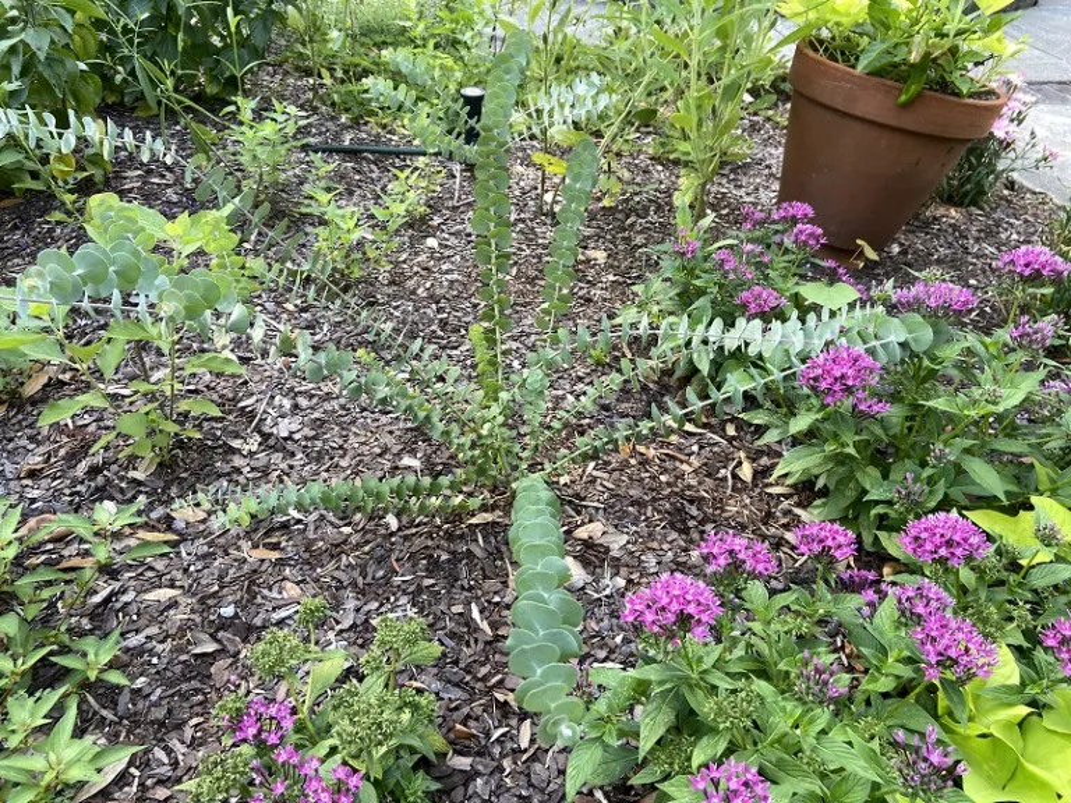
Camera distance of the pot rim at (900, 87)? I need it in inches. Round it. 54 inches
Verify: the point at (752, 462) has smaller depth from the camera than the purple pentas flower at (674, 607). no
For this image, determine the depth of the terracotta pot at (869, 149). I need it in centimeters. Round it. 142 centimeters
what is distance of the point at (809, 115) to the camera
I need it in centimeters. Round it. 146 centimeters
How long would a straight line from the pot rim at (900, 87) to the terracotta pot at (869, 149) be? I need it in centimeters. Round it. 10 centimeters
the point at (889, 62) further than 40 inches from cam yes
